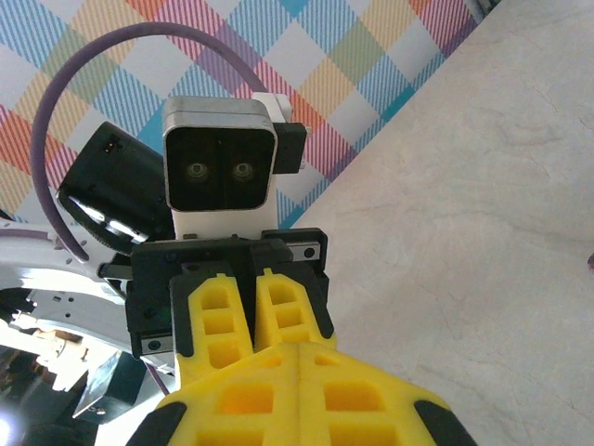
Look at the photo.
> Could you check which is nearer to the camera, the spot at [306, 80] or the spot at [342, 292]?
Options: the spot at [306, 80] | the spot at [342, 292]
the spot at [342, 292]
> What's the spatial distance between the spot at [150, 288] and the spot at [119, 96]?
Options: 59 centimeters | 33 centimeters
59 centimeters
> I'd like to know which is nearer the camera: the spot at [150, 288] or the spot at [543, 198].
Options: the spot at [150, 288] | the spot at [543, 198]
the spot at [150, 288]
> Measure the spot at [342, 292] to the spot at [194, 59], straight line.
Options: 24 centimeters | 47 centimeters
47 centimeters
> what is distance between the spot at [543, 198] and the spot at [122, 51]
Options: 65 centimeters | 278 centimeters | 573 centimeters | 135 centimeters
65 centimeters
